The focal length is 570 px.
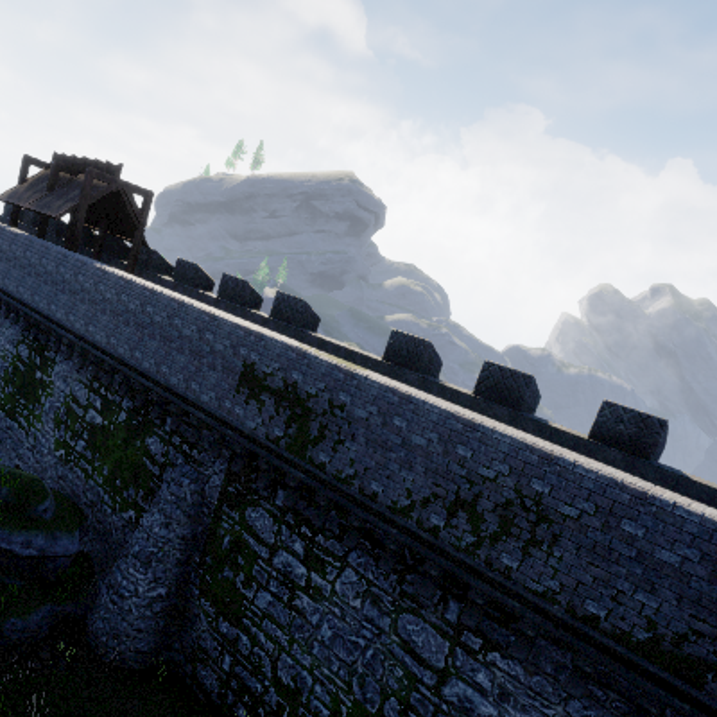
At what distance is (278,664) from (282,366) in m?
7.50

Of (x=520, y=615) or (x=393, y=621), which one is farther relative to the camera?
(x=393, y=621)

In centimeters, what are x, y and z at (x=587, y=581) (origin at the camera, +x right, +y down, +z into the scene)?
(372, 376, 997)

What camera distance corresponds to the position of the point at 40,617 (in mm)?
14683

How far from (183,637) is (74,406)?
377 inches

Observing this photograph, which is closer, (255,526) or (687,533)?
(687,533)

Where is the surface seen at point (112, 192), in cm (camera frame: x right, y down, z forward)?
(-1064, -705, 2383)

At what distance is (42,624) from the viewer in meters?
14.7

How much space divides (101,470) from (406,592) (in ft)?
39.7

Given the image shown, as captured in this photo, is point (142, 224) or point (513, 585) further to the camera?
point (142, 224)

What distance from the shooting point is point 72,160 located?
2495 centimetres

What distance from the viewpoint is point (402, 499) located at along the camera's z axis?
11952 millimetres

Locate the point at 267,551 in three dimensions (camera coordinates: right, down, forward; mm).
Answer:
(-2402, 5034, 14388)

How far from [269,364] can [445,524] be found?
582 cm

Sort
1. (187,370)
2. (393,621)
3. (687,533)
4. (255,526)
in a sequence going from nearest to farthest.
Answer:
(687,533) → (393,621) → (255,526) → (187,370)

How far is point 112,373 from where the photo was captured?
18.8m

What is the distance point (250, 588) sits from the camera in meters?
14.6

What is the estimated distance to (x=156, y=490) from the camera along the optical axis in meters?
17.1

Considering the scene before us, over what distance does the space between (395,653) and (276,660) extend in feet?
11.6

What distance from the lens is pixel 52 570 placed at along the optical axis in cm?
1598

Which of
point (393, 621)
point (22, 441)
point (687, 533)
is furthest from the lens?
point (22, 441)

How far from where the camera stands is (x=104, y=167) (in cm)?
2338

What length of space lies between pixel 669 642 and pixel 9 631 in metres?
15.3
